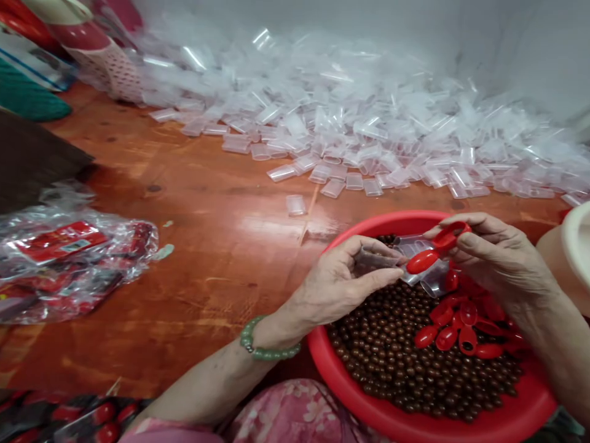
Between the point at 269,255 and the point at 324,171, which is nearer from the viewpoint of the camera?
the point at 269,255

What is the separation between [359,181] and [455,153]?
26.9 centimetres

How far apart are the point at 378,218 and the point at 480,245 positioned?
14.0cm

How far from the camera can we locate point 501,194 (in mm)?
383

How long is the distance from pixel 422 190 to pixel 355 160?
182 mm

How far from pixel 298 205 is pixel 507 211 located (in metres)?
0.484

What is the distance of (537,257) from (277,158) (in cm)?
48.9

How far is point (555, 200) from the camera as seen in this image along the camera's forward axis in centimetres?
35.7

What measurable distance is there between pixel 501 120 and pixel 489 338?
0.635 meters

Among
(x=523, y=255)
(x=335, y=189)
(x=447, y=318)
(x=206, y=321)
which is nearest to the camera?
(x=523, y=255)

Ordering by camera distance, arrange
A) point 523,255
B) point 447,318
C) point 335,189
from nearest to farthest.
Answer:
point 523,255 → point 447,318 → point 335,189

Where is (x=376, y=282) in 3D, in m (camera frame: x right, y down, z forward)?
(0.070, 0.071, 0.161)

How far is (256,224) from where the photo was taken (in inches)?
16.14

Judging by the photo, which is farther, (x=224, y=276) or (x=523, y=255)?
(x=224, y=276)

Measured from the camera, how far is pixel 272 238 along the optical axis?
1.285 feet

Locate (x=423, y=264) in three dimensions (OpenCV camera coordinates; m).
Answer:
(0.117, 0.053, 0.160)

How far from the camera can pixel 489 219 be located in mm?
141

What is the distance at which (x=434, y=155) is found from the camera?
1.340 ft

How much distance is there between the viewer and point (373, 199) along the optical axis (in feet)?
1.331

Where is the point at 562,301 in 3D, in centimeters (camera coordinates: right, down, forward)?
(22.4, 9.1, 11.5)

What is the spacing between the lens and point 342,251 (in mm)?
179

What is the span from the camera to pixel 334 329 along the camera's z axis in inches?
8.98

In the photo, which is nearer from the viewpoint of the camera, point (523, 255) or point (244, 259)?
point (523, 255)
